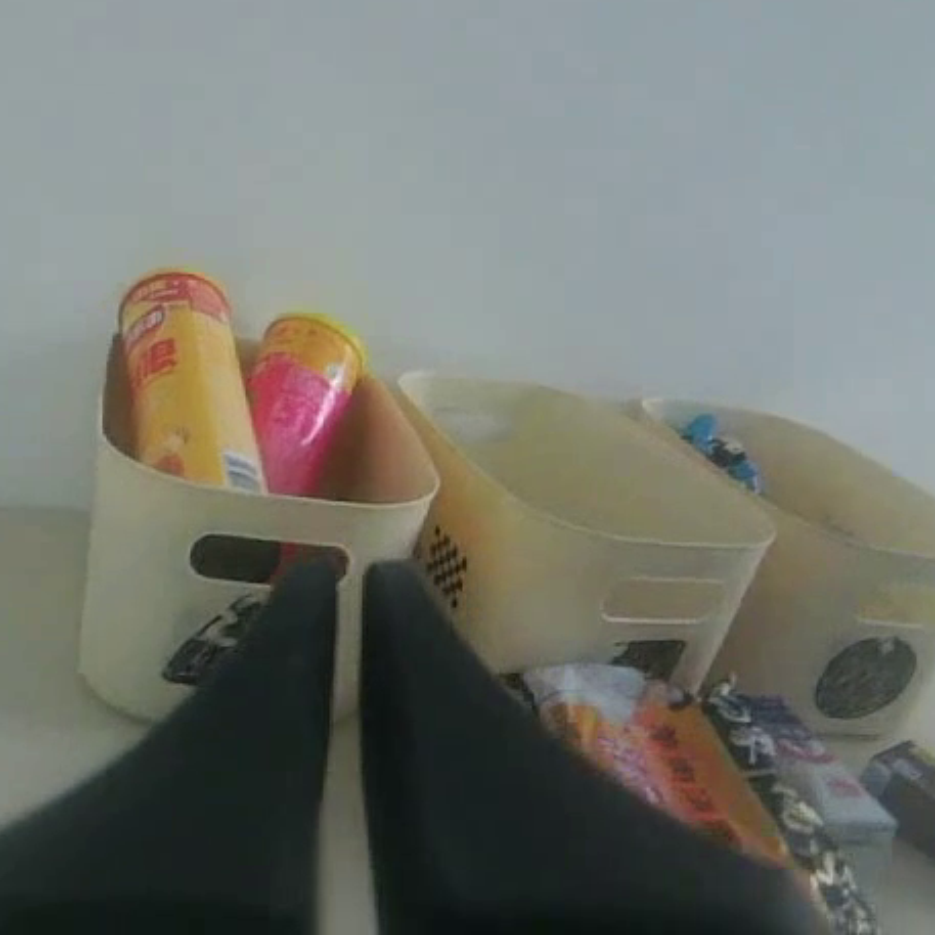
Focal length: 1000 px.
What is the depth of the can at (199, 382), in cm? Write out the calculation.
True size: about 6.2 cm
Opposite edges: (131, 395), (240, 376)
Size in the image = sqrt((240 - 131)^2 + (395 - 376)^2) = 111 px
Depth = focal length * true size / size in the image = 1000 * 6.2 / 111 = 55.9 cm
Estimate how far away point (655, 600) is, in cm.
53.7
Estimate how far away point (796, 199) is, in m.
0.72
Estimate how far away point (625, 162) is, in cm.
68.0
